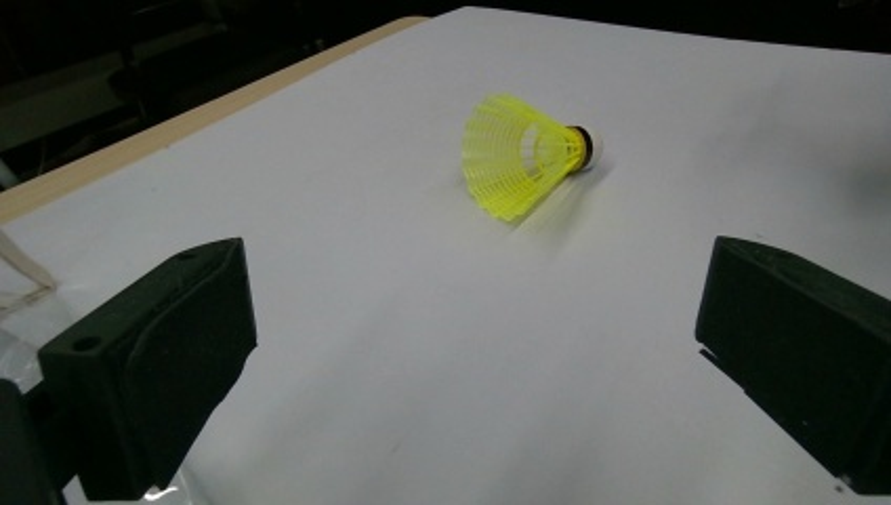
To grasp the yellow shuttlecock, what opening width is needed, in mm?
62

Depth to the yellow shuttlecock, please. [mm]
278

